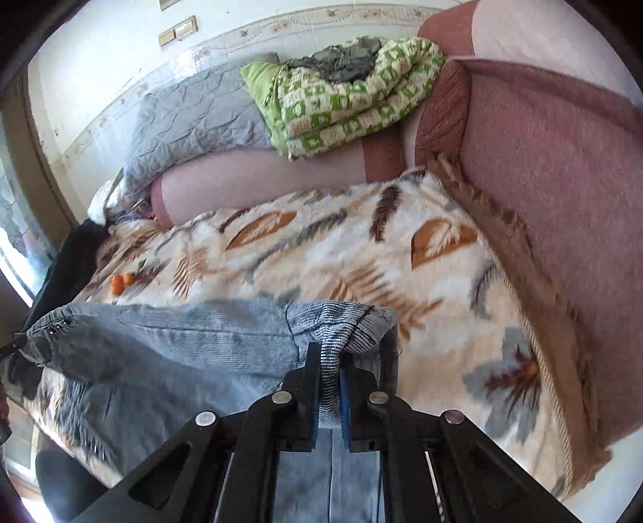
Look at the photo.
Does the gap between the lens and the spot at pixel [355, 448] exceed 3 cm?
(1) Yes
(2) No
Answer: (1) Yes
